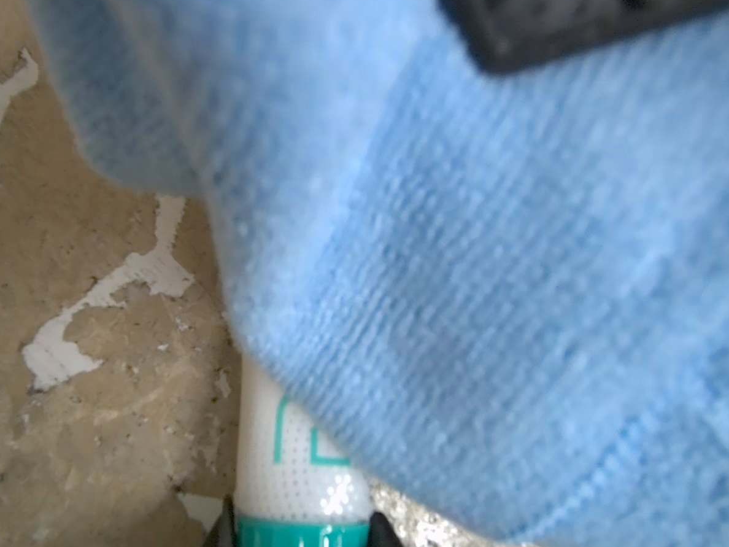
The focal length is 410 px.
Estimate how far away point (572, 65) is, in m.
0.05
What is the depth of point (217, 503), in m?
0.10
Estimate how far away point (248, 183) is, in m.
0.05
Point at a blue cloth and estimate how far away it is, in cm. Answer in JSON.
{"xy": [561, 275], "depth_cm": 5.2}
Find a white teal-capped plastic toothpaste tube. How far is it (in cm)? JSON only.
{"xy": [303, 496], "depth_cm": 7.7}
